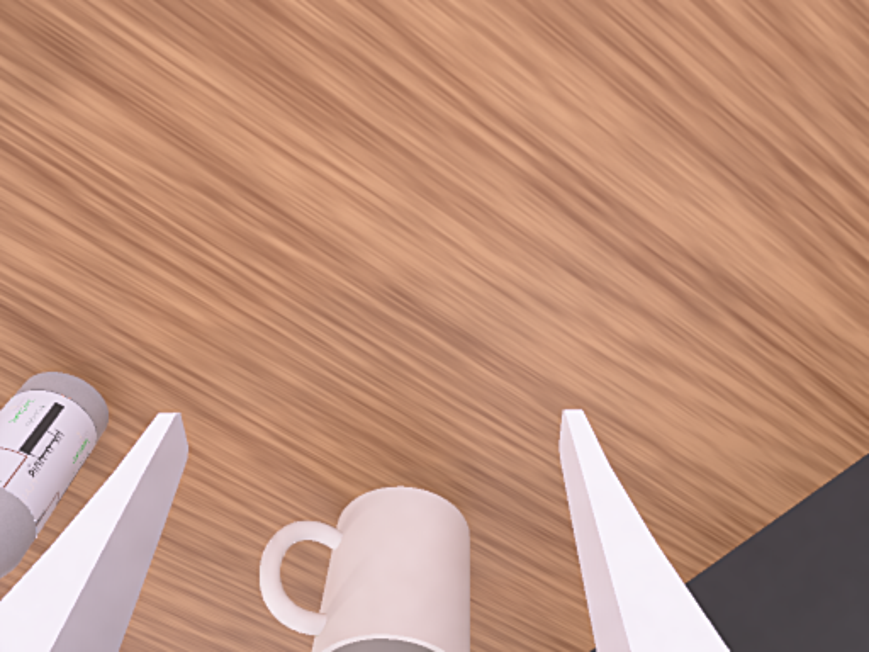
Query: left or right to line up w/ point x=756, y=511?
Result: right
Query: Must the jaws be moved left so they line up with point x=818, y=167? Reply YES or NO.
Result: NO
Query: Along the approach vector, what's the offset from the TCP to the mug located at x=382, y=576? Report lengths in millimeters.
Result: 149 mm
